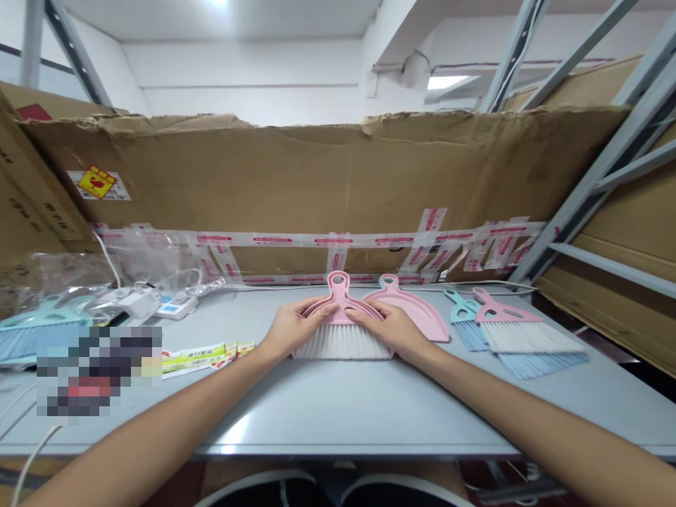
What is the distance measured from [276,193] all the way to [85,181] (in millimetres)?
377

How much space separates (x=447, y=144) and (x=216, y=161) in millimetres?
391

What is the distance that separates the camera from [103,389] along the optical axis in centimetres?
33.1

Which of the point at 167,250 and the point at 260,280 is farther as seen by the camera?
the point at 260,280

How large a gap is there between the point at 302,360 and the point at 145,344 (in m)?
0.31

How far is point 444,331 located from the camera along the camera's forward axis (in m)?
0.45

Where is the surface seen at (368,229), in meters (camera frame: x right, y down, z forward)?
(0.064, -0.069, 0.491)

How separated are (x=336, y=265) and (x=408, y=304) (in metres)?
0.20

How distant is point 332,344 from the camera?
1.277 ft

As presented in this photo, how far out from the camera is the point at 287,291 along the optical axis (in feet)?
2.02

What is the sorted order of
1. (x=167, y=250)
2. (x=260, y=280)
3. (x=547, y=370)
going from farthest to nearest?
(x=260, y=280), (x=167, y=250), (x=547, y=370)

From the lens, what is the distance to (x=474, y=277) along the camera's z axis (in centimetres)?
65.4

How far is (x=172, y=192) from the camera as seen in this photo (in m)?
0.40

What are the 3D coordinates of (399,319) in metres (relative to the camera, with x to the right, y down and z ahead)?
(0.098, 0.143, 0.379)

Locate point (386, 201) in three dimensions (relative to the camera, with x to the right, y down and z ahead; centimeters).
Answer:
(9.2, -13.6, 45.4)

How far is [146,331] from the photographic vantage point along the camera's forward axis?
388mm

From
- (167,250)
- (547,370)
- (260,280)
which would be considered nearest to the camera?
(547,370)

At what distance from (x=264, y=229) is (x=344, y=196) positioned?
0.18 meters

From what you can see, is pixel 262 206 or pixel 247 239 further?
pixel 247 239

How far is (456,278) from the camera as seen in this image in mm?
649

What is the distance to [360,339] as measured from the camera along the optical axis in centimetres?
39.3

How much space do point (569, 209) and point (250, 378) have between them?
2.326 ft

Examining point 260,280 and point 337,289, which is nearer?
point 337,289
